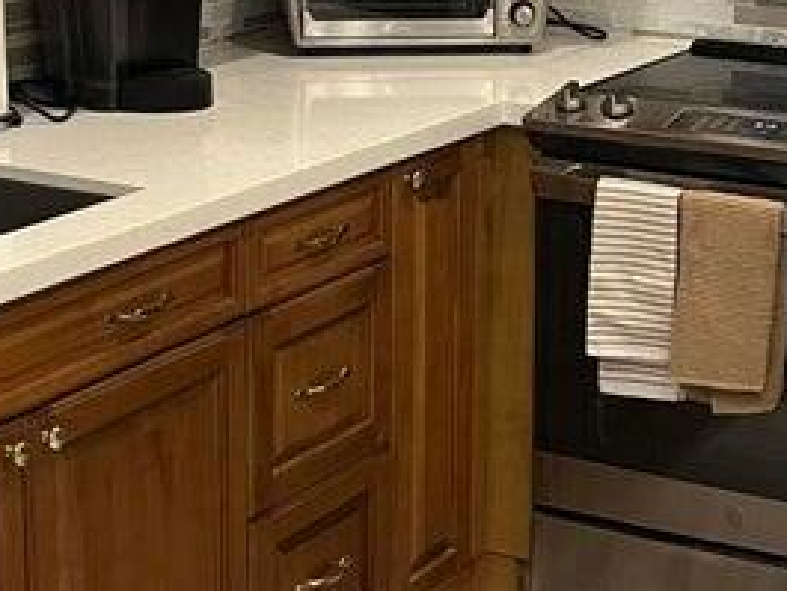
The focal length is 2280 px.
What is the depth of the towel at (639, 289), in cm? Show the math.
Opposite edges: (634, 181), (632, 399)
Real span: about 33.4 cm
Span in pixels = sqrt((634 - 632)^2 + (399 - 181)^2) = 218 px
Distance from the camera = focal length * real span / span in pixels = 2280 * 33.4 / 218 = 349.3 cm
